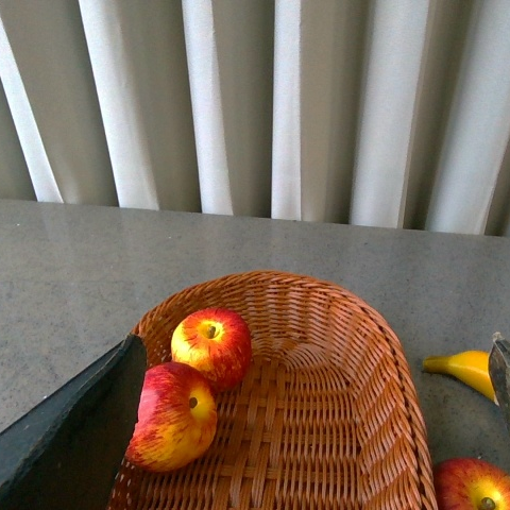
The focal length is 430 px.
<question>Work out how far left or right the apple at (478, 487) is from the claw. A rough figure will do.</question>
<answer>12 cm to the right</answer>
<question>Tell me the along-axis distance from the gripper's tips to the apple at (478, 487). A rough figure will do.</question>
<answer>about 8 cm</answer>
